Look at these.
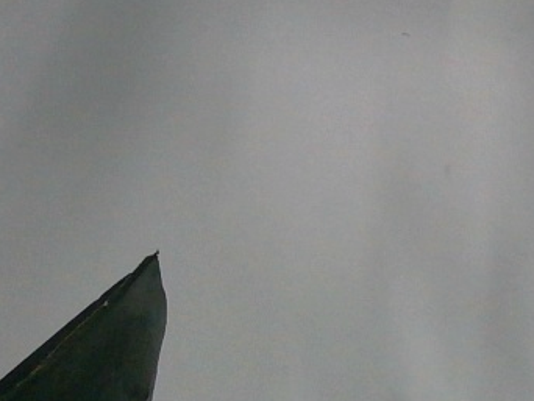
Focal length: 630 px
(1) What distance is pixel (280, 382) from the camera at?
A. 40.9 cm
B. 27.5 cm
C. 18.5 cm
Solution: C
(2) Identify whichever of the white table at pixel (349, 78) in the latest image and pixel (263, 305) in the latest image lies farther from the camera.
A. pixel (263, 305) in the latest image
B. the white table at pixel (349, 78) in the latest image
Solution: B
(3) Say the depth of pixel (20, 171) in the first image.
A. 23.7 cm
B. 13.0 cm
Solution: A
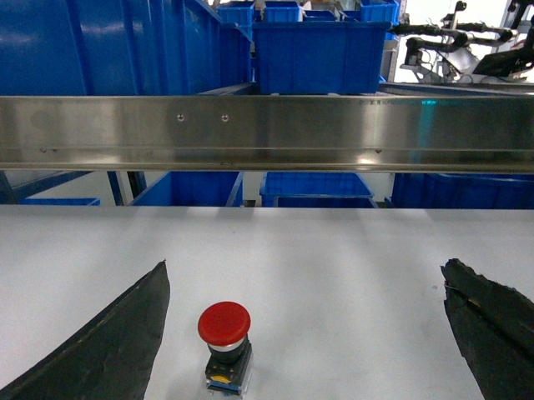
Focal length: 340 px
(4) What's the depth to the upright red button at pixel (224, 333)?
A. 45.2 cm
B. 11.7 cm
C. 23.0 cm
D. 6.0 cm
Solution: C
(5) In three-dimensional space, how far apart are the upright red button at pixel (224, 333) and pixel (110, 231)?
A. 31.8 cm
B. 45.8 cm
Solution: A
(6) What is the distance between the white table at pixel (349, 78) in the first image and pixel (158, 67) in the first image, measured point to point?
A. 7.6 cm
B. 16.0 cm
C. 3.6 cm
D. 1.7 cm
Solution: A
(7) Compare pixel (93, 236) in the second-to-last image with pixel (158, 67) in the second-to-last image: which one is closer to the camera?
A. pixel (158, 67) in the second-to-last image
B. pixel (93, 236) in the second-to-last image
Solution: B
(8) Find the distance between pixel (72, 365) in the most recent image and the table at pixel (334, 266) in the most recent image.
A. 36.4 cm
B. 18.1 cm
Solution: A
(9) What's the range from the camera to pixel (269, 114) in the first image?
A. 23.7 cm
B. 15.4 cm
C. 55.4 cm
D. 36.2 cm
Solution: A
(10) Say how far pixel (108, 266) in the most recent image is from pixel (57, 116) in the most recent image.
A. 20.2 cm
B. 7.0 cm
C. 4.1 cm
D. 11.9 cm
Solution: A
